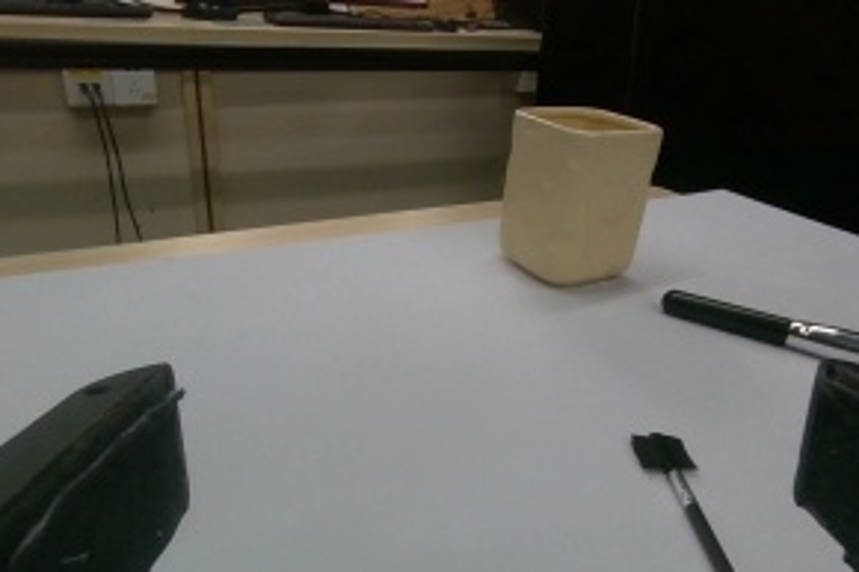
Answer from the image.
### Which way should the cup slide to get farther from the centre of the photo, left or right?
right

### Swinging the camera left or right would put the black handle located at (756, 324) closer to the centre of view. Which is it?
right

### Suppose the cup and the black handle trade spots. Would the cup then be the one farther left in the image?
no

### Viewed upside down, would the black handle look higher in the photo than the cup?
yes

